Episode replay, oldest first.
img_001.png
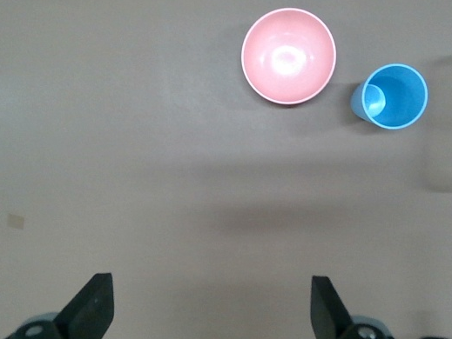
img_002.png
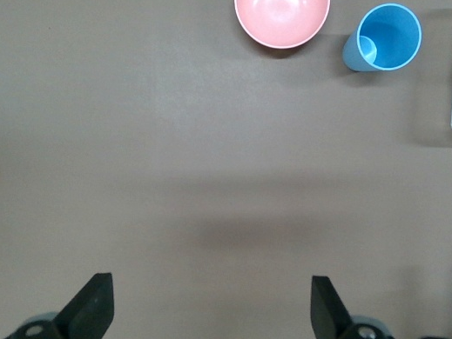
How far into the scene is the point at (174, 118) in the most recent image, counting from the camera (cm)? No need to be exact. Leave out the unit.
54
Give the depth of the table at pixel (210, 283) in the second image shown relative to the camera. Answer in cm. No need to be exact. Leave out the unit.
58
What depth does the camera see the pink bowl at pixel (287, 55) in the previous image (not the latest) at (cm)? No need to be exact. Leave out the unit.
52
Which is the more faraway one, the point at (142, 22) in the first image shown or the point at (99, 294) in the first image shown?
point at (142, 22) in the first image shown
